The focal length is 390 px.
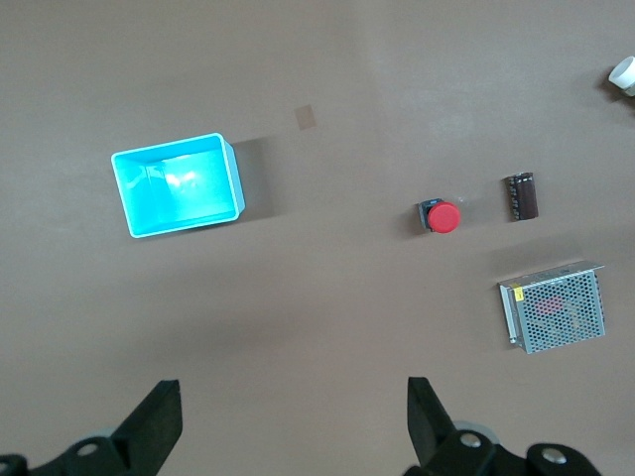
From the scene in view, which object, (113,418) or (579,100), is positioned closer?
(579,100)

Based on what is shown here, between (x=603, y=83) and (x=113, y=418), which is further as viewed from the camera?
(x=113, y=418)

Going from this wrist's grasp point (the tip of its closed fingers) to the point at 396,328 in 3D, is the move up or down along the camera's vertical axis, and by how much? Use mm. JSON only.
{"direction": "down", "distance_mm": 67}

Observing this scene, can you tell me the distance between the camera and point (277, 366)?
587 millimetres

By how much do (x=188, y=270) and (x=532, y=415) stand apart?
56.9 centimetres

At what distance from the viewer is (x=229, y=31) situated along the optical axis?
1.695 ft

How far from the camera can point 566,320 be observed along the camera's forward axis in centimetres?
52.6

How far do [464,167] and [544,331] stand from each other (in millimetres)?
254

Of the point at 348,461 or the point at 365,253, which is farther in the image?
the point at 348,461

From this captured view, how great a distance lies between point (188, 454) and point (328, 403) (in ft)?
0.807

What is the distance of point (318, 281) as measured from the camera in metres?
0.565

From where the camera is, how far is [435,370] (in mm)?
581

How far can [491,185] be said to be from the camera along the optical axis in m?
0.537

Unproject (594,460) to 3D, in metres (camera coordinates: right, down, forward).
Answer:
(0.427, 0.341, 0.596)

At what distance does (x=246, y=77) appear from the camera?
1.723 ft

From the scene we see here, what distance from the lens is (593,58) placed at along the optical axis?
507mm

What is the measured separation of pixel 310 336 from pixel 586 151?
47.1cm

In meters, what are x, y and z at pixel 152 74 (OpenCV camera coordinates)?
(-0.233, -0.232, 0.528)

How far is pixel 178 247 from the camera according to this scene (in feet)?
1.850

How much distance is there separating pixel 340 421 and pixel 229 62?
55.4cm

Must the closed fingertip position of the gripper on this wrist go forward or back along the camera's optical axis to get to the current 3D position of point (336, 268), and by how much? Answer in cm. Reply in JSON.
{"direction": "forward", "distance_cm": 39.7}

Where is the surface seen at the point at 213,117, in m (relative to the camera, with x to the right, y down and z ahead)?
(-0.149, -0.174, 0.534)

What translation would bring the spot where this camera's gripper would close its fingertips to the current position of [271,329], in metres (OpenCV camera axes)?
(-0.064, 0.069, 0.414)

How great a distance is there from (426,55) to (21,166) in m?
0.594

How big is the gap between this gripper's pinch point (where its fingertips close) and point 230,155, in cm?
39.7
